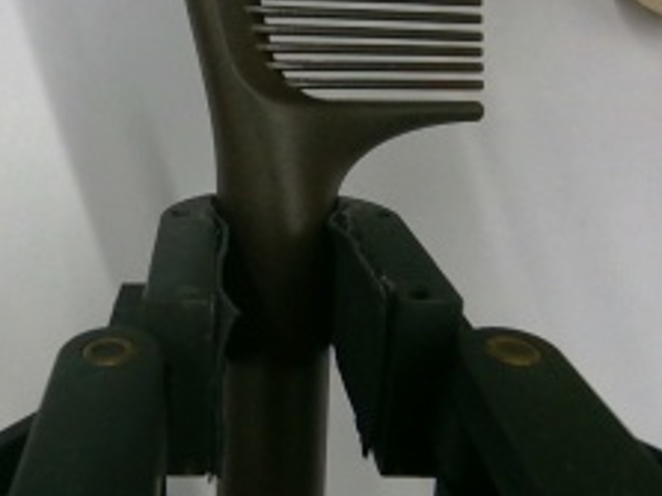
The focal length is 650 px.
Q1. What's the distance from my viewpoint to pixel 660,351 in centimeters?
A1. 18

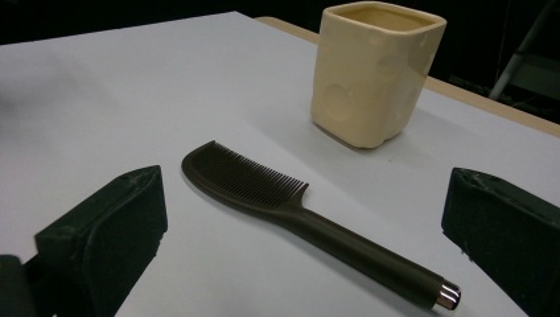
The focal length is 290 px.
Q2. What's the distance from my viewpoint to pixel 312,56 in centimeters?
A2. 45

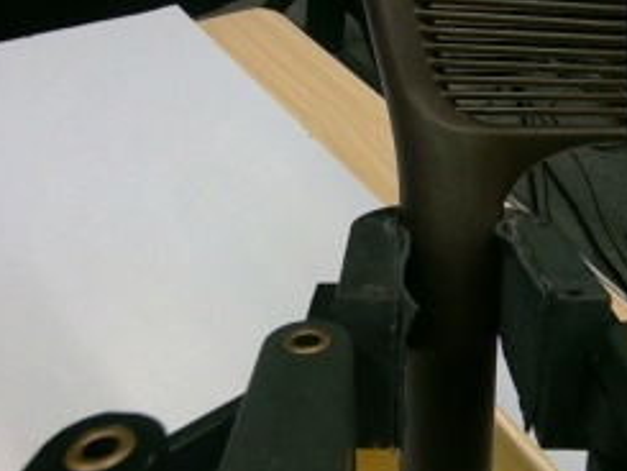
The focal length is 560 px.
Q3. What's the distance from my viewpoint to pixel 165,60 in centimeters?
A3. 46

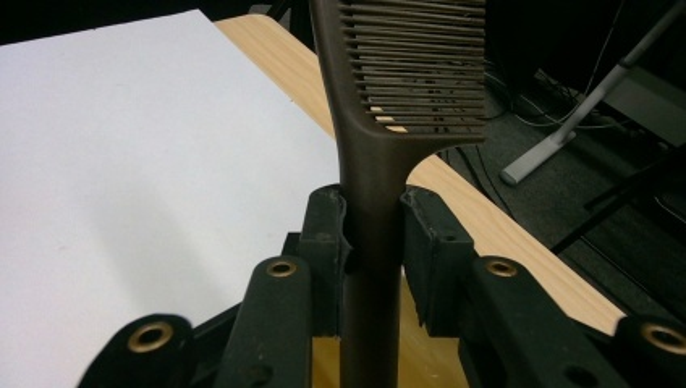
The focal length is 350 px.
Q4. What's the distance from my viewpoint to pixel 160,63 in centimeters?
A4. 37

